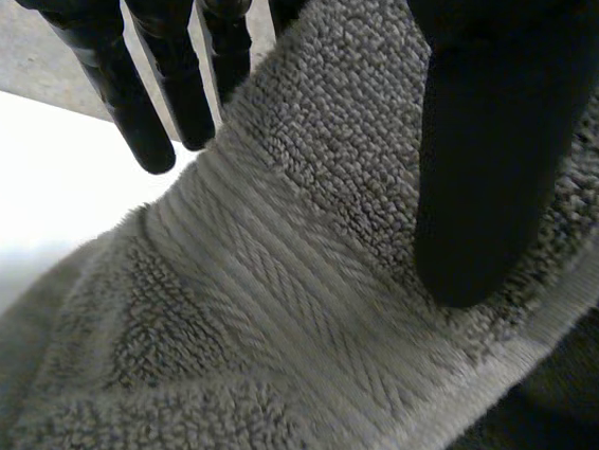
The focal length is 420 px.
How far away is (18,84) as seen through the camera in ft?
1.81

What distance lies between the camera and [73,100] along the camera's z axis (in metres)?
0.58

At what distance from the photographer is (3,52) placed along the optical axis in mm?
534

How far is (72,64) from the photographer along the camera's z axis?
56.5 centimetres

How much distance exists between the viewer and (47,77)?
56.1cm

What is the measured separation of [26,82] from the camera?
1.820 ft

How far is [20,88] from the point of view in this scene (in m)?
0.55

